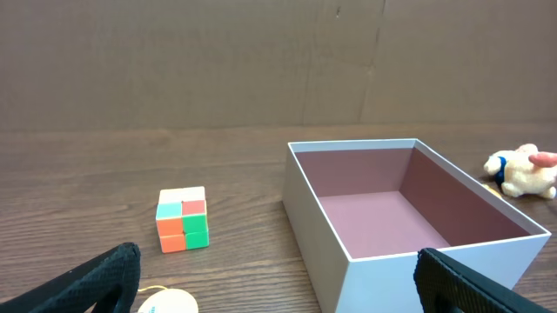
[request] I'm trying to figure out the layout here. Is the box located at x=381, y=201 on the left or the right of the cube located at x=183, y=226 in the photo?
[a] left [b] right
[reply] [b]
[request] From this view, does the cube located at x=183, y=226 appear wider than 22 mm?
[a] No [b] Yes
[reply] [b]
